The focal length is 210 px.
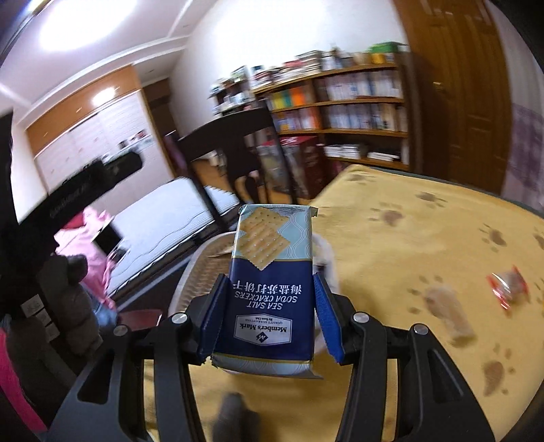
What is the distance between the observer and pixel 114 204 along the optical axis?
10.382 ft

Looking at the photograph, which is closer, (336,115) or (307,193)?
(336,115)

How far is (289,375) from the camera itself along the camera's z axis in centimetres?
8.3

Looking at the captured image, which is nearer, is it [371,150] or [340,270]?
[340,270]

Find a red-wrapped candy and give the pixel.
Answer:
(507, 289)

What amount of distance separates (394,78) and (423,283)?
1.503 meters

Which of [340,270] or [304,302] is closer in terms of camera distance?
[304,302]

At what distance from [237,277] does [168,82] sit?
6.144 metres

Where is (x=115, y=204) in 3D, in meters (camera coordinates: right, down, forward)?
(-2.948, -0.366, 3.169)

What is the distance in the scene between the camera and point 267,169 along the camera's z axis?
7.193 feet

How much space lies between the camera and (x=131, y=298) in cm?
98.5

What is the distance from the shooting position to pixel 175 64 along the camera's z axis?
3.432 metres

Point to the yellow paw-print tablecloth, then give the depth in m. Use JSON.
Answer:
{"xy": [425, 238], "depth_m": 0.267}

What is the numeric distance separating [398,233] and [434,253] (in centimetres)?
7.2

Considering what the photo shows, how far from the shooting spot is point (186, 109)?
421.1cm

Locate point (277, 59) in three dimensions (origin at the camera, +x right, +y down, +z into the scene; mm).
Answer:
(82, -1789, 1769)

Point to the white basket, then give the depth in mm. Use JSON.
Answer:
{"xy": [201, 272], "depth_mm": 247}

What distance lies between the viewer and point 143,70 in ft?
9.872

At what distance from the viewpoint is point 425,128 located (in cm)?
117.0

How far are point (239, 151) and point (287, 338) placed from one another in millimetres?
710
